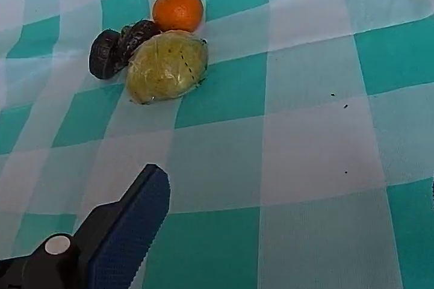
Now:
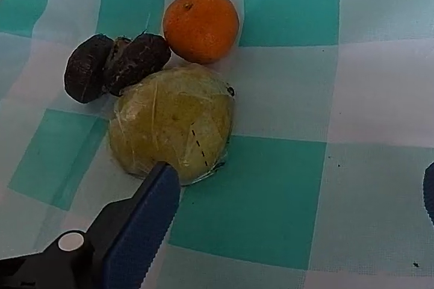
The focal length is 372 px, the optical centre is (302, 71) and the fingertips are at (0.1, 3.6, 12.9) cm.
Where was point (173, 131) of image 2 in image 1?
[170, 58]
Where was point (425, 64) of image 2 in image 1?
out of view
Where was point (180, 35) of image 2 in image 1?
[165, 16]
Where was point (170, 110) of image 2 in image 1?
[166, 47]
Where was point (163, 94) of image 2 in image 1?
[161, 40]
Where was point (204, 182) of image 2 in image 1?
[193, 92]
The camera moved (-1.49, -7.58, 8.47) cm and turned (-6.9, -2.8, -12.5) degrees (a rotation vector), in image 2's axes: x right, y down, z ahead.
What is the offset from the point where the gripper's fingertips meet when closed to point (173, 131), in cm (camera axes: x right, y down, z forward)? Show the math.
Same point in image 1: (170, 58)
Lens distortion: small
Without the rotation = (170, 58) rotated by (6.9, 2.8, 12.5) degrees = (199, -13)
Parallax in y = -13 - 131 = -144 px
Pixels from centre = -13 - 71 = -84 px
Depth = (focal length * move down - pixels from centre * move ahead) / parallax = (372 * (-7.58) - (-84) * 8.47) / (-144) = (-2819.76 - (-711.48)) / (-144) = -2108.28 / (-144) = 14.6 cm
Right of the camera ≈ -5.4 cm
Down from the camera ≈ 2.5 cm
From the fingertips = (right, down, depth) - fingertips = (-5.4, 2.5, 14.6) - (0.1, 3.6, 12.9) = (-5.5, -1.1, 1.7) cm
Between the fingers? no
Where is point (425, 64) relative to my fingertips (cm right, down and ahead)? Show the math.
Same point in image 1: out of view, so can't triangulate
Estimated depth ≈ 17.2 cm
Right of the camera ≈ 5.9 cm
Down from the camera ≈ -0.3 cm
From the fingertips = (right, down, depth) - fingertips = (5.9, -0.3, 17.2) - (0.1, 3.6, 12.9) = (5.8, -3.9, 4.3) cm
Between the fingers? no
